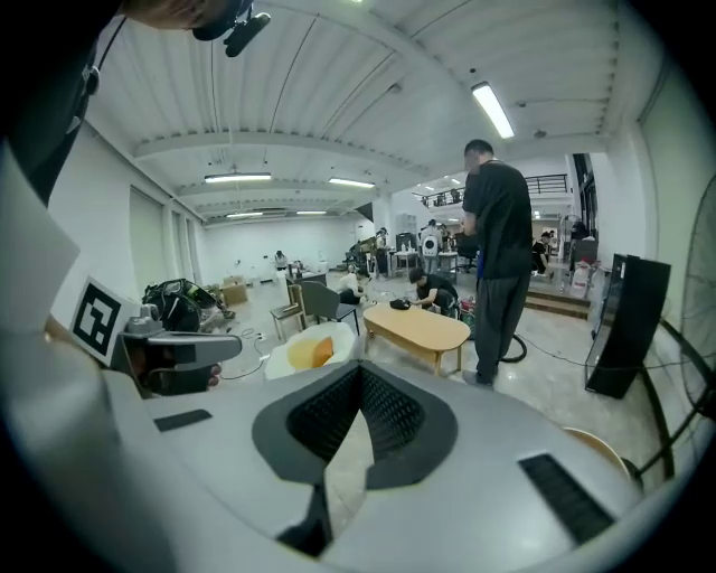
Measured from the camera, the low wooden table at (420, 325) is 137 centimeters away.
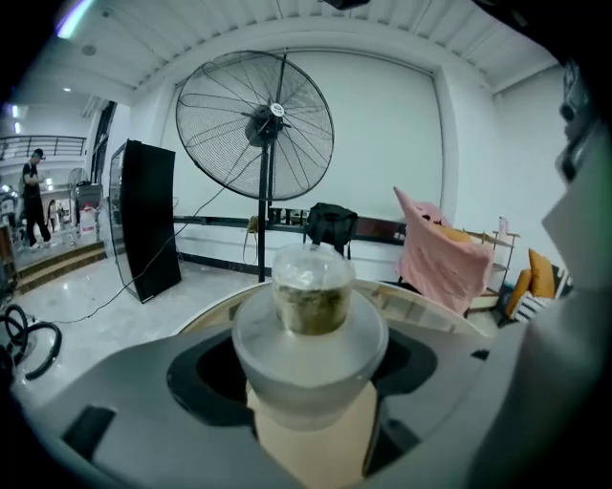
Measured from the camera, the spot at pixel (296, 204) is 137 centimeters away.
